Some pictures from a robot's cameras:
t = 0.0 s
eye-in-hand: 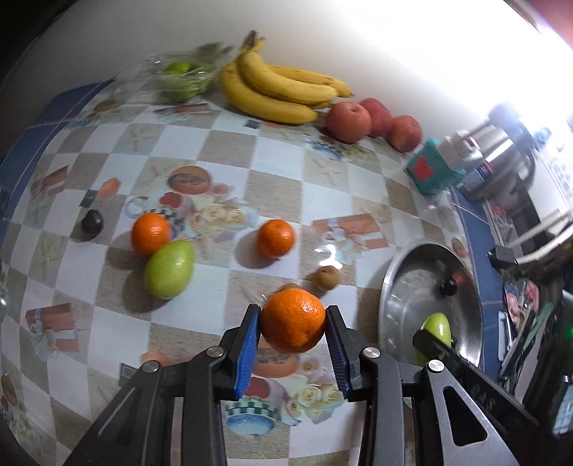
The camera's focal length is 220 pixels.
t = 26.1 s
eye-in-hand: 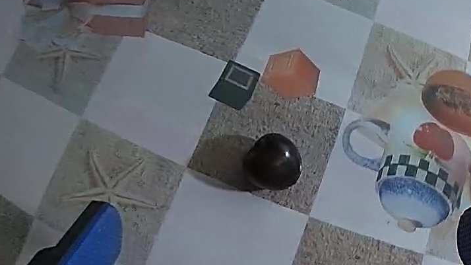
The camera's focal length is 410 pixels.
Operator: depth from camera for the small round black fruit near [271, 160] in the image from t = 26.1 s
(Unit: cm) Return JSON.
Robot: {"value_cm": 19}
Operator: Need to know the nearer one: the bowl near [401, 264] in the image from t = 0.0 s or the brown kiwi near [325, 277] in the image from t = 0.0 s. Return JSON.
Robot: {"value": "brown kiwi"}
